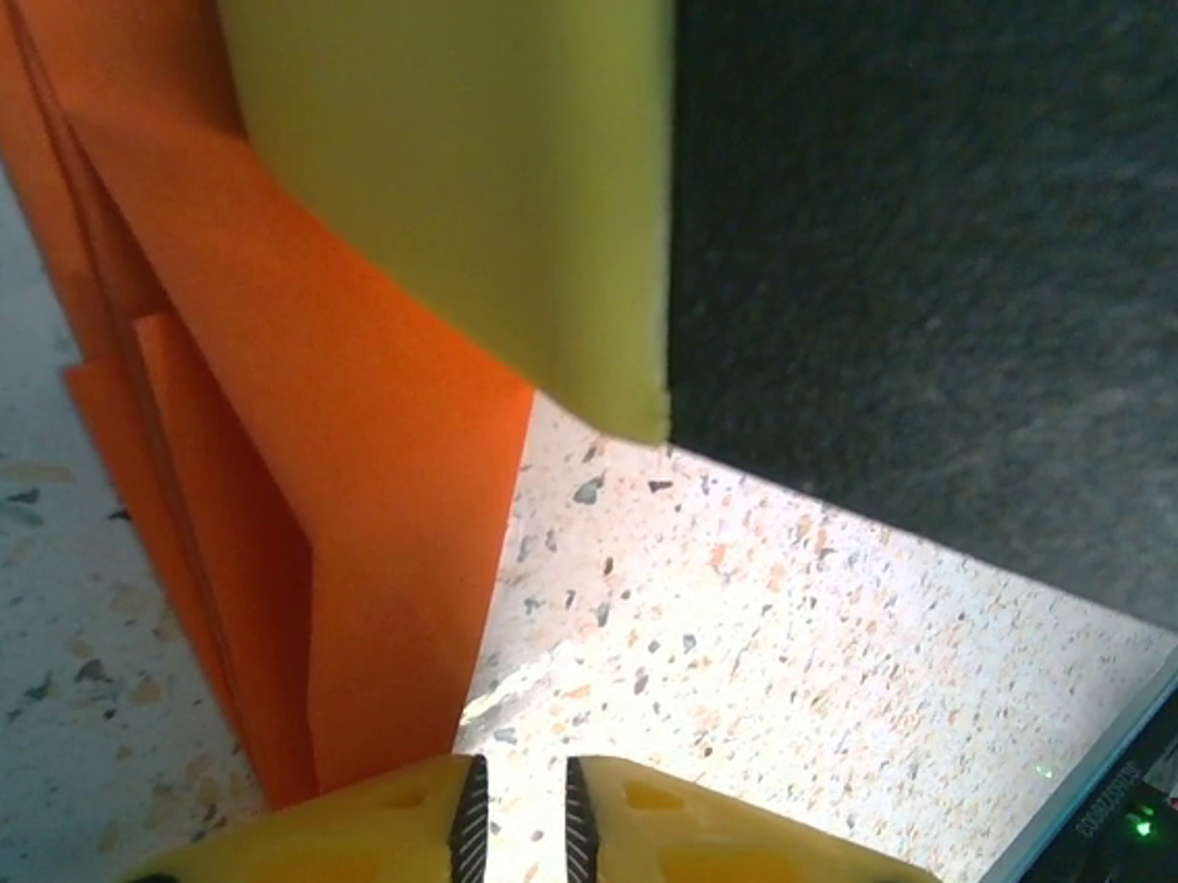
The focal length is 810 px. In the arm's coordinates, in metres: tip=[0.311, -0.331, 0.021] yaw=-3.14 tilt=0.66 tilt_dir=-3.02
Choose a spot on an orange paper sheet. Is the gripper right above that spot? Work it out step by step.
Orange paper sheet: at (312, 447)
Going straight down, the gripper lands at: (479, 752)
Gap right in the picture ~ -0.019 m
Gap up in the picture ~ 0.045 m
Picture right, in the arm's axes = (cos(yaw), sin(yaw)) = (cos(-3.14), sin(-3.14)) = (-1.000, -0.002)
Picture up, in the arm's axes = (-sin(yaw), cos(yaw)) = (0.002, -1.000)
Move = gap right * picture right + gap up * picture up = -0.019 * (-1.000, -0.002) + 0.045 * (0.002, -1.000) = (0.019, -0.045) m
New position = tip + move = (0.311, -0.331) + (0.019, -0.045) = (0.330, -0.376) m
Distance to move = sqrt(0.019**2 + (-0.045)**2) = 0.049 m
Lined up (within 0.02 m)? 0.049 >= 0.02, so no
